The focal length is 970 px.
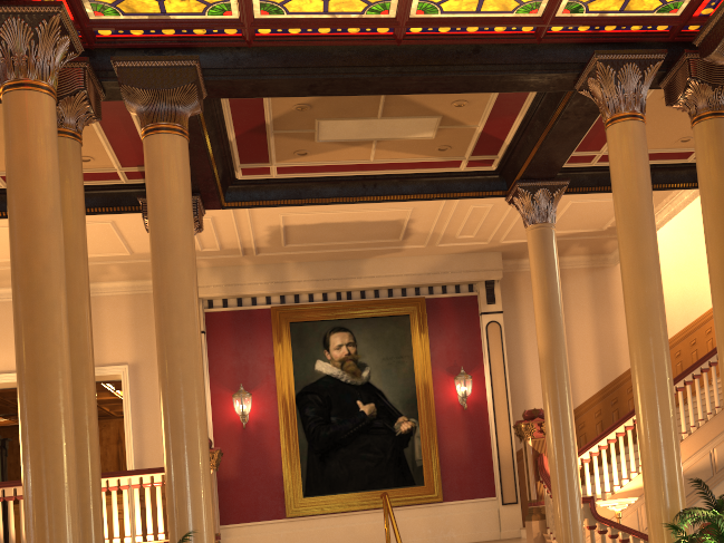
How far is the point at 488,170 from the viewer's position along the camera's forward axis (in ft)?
39.7

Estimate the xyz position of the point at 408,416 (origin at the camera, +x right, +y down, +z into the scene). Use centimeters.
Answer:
(78, 238, 1594)

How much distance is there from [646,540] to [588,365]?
19.5 feet

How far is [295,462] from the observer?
15.6 m

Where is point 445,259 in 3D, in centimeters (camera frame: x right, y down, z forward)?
(138, -20, 1627)

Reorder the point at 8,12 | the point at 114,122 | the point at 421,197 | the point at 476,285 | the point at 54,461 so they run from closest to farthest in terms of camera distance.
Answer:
1. the point at 54,461
2. the point at 8,12
3. the point at 114,122
4. the point at 421,197
5. the point at 476,285

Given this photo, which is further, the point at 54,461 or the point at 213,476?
the point at 213,476

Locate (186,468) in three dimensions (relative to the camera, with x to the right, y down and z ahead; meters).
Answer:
(-1.34, 1.54, 7.65)

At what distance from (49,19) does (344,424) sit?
954 cm

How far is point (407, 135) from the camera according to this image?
11.0 meters

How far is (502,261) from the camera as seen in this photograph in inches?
667

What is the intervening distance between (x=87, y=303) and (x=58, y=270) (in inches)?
33.5

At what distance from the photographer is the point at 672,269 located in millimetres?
17140

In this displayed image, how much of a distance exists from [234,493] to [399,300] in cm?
412

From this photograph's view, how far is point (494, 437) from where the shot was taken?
52.0 ft

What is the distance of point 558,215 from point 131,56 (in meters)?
7.92

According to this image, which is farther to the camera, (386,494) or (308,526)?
(308,526)

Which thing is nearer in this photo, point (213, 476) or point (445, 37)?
point (445, 37)

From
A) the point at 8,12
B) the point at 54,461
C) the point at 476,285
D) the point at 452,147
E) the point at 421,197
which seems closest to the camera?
the point at 54,461

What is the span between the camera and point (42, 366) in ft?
22.9

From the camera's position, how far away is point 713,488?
12.4m

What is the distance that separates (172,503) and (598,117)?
20.4ft

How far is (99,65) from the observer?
28.5 ft
